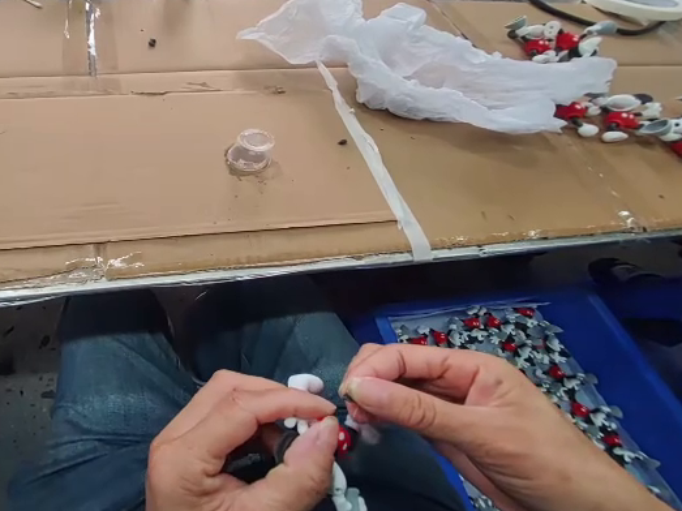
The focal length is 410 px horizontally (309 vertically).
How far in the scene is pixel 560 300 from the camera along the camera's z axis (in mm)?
1003

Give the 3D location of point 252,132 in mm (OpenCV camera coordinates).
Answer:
(-58, -118, 286)

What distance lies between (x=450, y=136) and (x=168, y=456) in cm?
38.6

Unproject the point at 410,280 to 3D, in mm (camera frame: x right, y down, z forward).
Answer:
(136, 61, 1079)

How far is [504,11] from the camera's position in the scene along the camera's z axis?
1.850 feet

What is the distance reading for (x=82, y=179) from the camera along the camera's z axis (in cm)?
25.9

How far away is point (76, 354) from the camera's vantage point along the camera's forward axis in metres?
0.425

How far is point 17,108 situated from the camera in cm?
25.2

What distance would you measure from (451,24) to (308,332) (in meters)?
0.514

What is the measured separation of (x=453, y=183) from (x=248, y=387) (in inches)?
10.73

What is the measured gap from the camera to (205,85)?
0.331 metres

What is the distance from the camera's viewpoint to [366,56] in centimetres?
34.6

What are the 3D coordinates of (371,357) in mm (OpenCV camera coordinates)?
(10, 64, 250)

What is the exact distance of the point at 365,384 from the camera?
229 millimetres

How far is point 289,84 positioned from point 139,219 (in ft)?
0.767

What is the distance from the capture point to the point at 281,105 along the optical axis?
0.354m

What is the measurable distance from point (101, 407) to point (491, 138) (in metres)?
0.503
